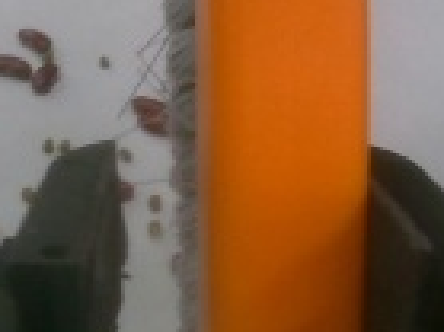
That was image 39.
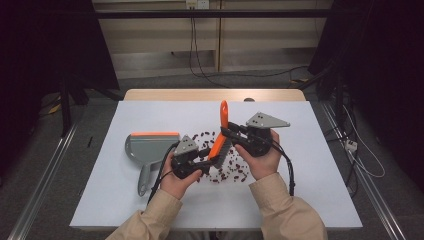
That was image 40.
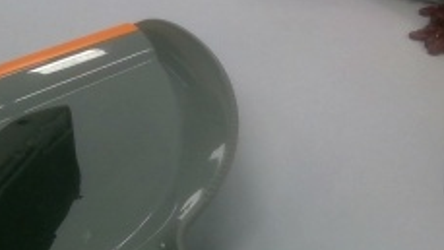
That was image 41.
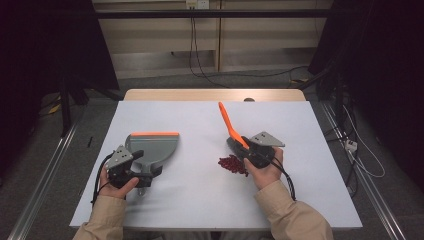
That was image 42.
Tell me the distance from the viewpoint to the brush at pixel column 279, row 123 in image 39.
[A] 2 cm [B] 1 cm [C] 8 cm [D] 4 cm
[C] 8 cm
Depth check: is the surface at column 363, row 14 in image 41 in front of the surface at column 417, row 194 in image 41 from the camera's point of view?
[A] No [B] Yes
[A] No
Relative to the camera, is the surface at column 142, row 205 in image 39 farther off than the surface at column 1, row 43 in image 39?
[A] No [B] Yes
[A] No
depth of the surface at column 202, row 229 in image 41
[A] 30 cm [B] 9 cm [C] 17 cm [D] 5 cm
[C] 17 cm
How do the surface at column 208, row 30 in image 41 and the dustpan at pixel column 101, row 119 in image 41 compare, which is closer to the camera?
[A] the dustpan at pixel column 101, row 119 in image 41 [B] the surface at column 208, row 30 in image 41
[A] the dustpan at pixel column 101, row 119 in image 41
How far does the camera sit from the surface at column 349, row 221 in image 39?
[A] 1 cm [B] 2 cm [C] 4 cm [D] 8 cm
[D] 8 cm
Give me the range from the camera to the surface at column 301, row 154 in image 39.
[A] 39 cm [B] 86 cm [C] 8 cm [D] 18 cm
[C] 8 cm
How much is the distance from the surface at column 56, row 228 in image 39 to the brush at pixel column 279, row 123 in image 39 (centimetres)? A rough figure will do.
3 cm
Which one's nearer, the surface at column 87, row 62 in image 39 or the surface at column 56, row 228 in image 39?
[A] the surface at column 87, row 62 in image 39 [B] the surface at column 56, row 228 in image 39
[B] the surface at column 56, row 228 in image 39
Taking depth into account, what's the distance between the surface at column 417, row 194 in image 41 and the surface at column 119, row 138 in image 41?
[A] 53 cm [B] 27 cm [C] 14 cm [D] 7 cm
[C] 14 cm
